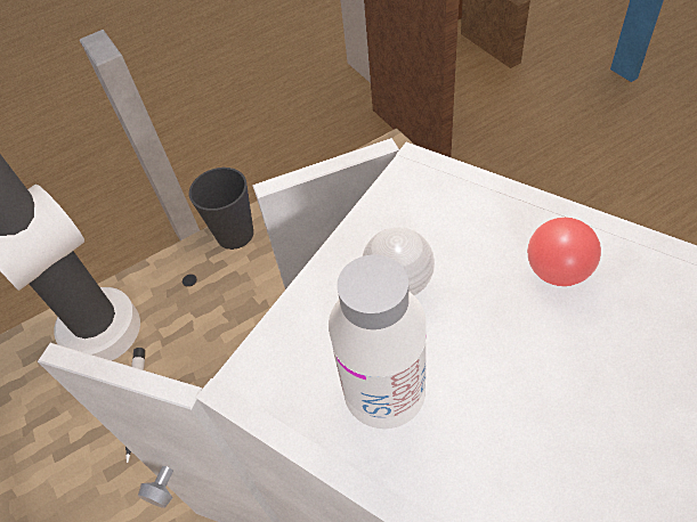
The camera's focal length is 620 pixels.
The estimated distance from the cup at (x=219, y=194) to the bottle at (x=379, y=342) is 62.9 cm.
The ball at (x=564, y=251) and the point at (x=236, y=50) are 270.2 cm apart.
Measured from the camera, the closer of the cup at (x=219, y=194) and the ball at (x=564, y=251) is the ball.
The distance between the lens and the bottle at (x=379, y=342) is 26.7 cm.
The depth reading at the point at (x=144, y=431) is 42.8 cm.
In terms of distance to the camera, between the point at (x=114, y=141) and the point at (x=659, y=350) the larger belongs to the point at (x=114, y=141).
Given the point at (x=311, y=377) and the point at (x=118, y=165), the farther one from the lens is the point at (x=118, y=165).
